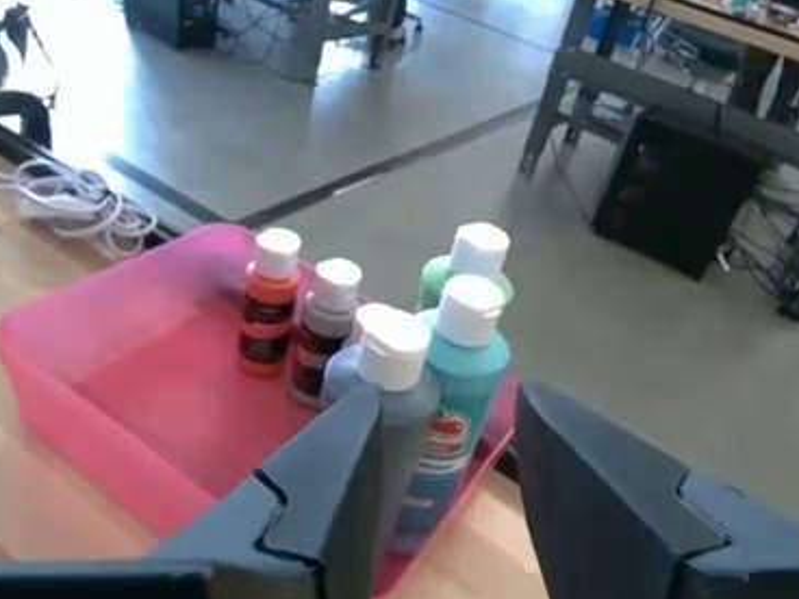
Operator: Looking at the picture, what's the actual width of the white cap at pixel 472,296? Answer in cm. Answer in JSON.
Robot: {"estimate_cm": 2.7}
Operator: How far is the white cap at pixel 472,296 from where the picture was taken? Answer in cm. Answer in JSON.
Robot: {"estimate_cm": 31.3}
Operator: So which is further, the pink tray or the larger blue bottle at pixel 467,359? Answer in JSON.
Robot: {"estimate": "pink tray"}
